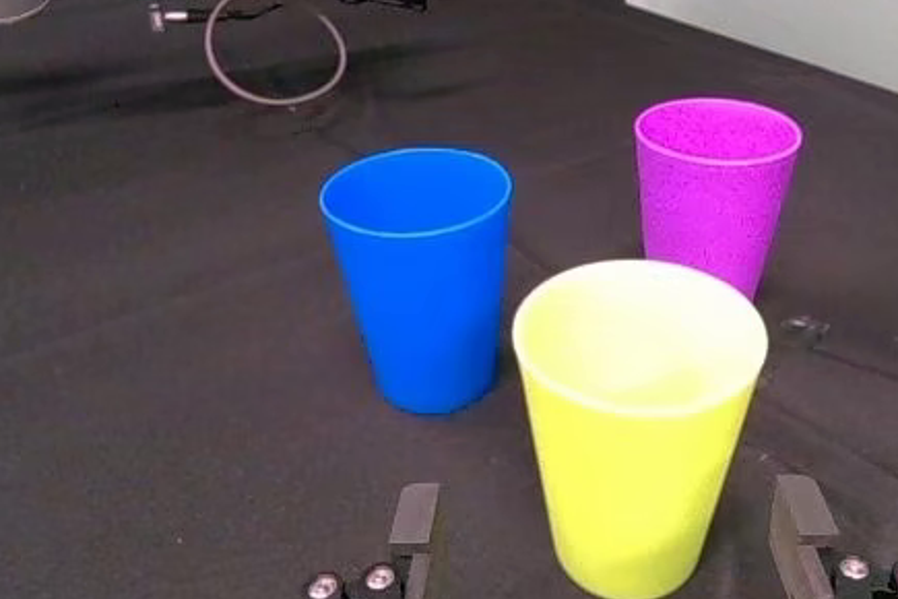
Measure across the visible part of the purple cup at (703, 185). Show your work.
Physical size ≈ 5.5 cm
Edges: (639, 166), (779, 208)
Size in pixels = √((779 − 639)² + (208 − 166)²) = 146 px
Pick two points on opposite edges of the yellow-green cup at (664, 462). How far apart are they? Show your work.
Physical size ≈ 9.1 cm
Edges: (624, 261), (688, 577)
Size in pixels = √((688 − 624)² + (577 − 261)²) = 322 px
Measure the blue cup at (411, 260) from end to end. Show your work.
Physical size ≈ 9.4 cm
Edges: (403, 408), (418, 148)
Size in pixels = √((418 − 403)² + (408 − 148)²) = 260 px
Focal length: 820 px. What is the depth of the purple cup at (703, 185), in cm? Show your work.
Depth = focal length × physical size / size in pixels = 820 × 5.5 / 146 = 30.9 cm
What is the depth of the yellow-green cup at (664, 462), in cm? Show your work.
Depth = focal length × physical size / size in pixels = 820 × 9.1 / 322 = 23.2 cm
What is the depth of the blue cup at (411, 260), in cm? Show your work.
Depth = focal length × physical size / size in pixels = 820 × 9.4 / 260 = 29.6 cm
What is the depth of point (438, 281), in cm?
25.5
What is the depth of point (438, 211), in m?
0.307
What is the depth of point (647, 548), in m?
0.210
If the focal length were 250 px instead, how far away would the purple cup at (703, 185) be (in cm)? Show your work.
Depth = focal length × physical size / size in pixels = 250 × 5.5 / 146 = 9.4 cm
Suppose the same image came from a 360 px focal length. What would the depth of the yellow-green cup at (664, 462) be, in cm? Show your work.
Depth = focal length × physical size / size in pixels = 360 × 9.1 / 322 = 10.2 cm
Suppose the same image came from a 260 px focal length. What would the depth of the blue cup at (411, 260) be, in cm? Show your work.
Depth = focal length × physical size / size in pixels = 260 × 9.4 / 260 = 9.4 cm
